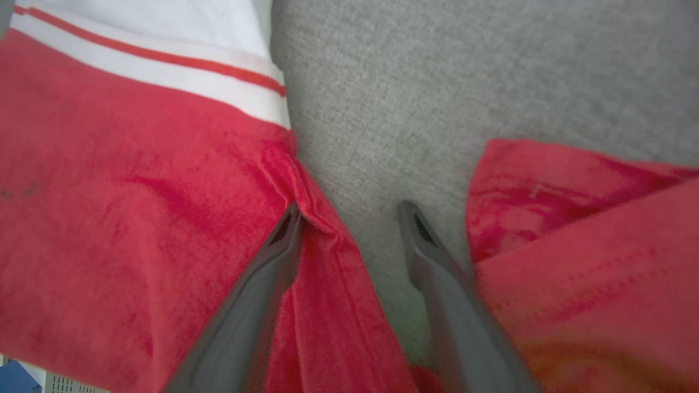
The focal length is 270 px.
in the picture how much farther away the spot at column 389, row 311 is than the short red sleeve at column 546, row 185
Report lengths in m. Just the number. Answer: 0.023
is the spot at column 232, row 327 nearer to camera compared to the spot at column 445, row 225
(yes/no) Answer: Yes
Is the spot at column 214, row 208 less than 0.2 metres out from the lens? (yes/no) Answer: Yes
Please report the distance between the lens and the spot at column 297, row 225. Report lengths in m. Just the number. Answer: 0.090
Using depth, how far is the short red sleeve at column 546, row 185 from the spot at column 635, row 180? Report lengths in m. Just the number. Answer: 0.024
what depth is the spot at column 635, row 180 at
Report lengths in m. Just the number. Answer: 0.071
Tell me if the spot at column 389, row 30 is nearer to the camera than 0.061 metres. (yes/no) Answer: No
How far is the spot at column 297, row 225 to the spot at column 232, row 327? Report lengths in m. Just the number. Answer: 0.037
